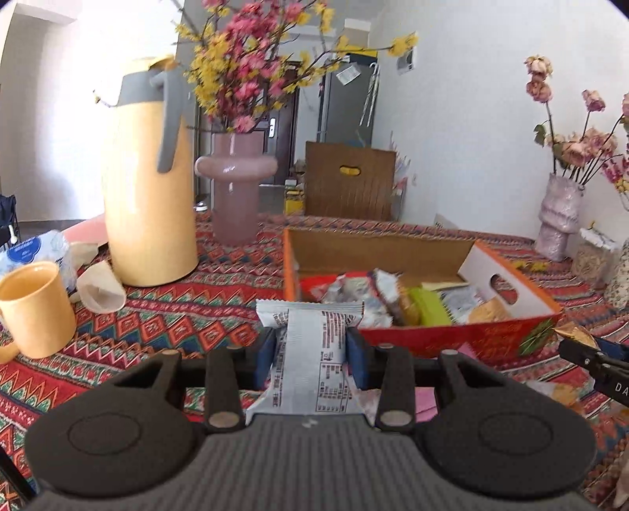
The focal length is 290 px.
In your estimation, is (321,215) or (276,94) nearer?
(276,94)

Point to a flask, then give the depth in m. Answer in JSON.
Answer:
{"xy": [152, 177], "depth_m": 0.309}

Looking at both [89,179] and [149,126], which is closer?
[149,126]

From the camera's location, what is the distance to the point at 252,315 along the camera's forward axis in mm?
336

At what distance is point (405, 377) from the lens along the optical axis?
7.9 centimetres

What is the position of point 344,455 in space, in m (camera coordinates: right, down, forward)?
(0.007, 0.038, 0.048)

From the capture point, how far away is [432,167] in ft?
5.468

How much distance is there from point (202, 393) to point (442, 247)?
1.329 ft

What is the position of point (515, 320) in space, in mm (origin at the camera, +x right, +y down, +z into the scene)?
(205, 59, 238)

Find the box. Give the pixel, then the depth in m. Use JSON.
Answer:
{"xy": [451, 342], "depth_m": 0.237}

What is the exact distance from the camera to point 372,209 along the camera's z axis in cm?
126.6

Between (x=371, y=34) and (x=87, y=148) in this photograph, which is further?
(x=371, y=34)

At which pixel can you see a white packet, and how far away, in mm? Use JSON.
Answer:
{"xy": [310, 353], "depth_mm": 126}

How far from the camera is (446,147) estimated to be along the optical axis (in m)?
1.485

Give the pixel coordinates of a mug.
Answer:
[32,307]

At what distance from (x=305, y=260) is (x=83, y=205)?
123.46 inches

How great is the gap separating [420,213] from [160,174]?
1794 mm

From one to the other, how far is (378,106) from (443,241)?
108.42 inches

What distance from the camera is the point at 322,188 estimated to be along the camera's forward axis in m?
1.226

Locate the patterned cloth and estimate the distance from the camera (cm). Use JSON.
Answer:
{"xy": [177, 314], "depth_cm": 31.9}

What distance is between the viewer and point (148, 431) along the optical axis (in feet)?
0.158

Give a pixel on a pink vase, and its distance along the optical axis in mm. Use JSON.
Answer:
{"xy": [236, 189], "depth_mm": 483}

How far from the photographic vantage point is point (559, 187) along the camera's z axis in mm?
567
